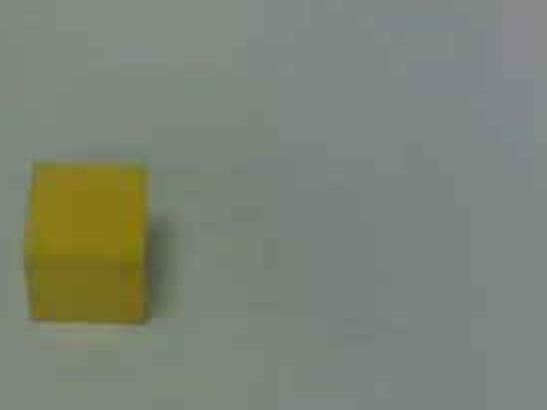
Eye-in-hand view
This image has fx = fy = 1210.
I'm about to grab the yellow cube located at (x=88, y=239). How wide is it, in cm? 3.9 centimeters
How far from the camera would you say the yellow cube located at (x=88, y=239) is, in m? 0.389 meters
